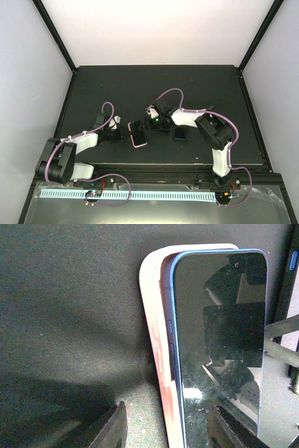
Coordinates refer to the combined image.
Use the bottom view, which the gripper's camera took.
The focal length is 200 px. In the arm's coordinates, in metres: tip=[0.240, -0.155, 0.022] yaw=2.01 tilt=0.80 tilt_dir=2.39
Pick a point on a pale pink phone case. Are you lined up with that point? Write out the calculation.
Pale pink phone case: at (155, 324)
Where the gripper would land if lowered vertically: (145, 404)
Error right in the image ≈ 0.001 m
Error up in the image ≈ 0.043 m
Image right, in the arm's axes = (cos(yaw), sin(yaw)) = (cos(2.01), sin(2.01)) = (-0.425, 0.905)
Image up, in the arm's axes = (-sin(yaw), cos(yaw)) = (-0.905, -0.425)
Move = error right × image right + error up × image up = 0.001 × (-0.425, 0.905) + 0.043 × (-0.905, -0.425) = (-0.039, -0.017) m
New position = tip + move = (0.240, -0.155) + (-0.039, -0.017) = (0.201, -0.172) m
Distance to move = √((-0.039)² + (-0.017)²) = 0.043 m
Lined up (within 0.02 m)? 0.043 ≥ 0.02, so no
